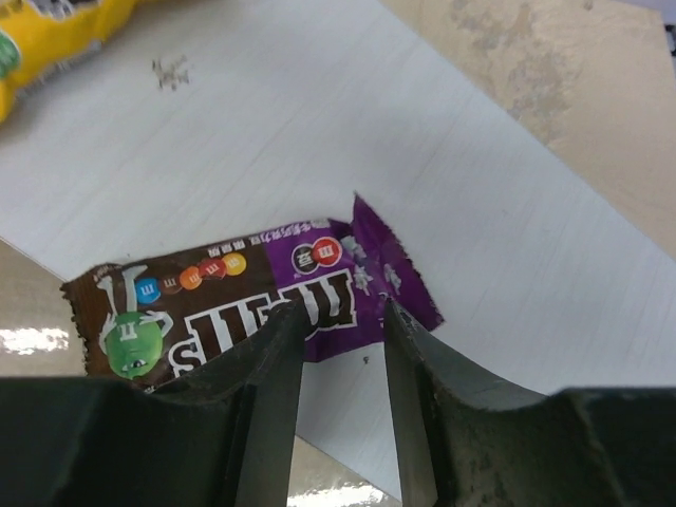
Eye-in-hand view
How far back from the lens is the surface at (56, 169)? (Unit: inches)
The camera is 5.9 inches from the surface at (56, 169).
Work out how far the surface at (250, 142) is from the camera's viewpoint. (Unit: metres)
I'd say 0.176 metres.
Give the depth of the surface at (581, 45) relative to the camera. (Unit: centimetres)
36.2 centimetres.
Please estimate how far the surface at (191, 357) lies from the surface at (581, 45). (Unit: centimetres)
About 40.8 centimetres apart.
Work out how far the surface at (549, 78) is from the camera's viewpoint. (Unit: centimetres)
34.0 centimetres from the camera.
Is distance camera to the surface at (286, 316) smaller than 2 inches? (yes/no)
No
